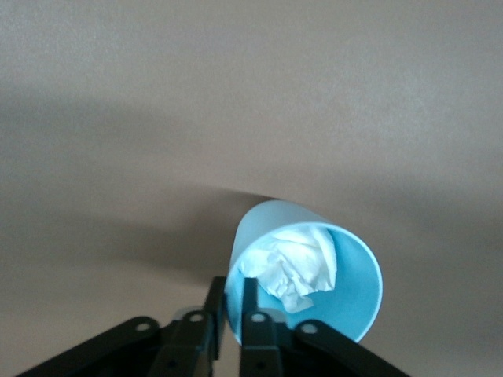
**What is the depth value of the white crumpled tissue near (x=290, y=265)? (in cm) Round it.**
19 centimetres.

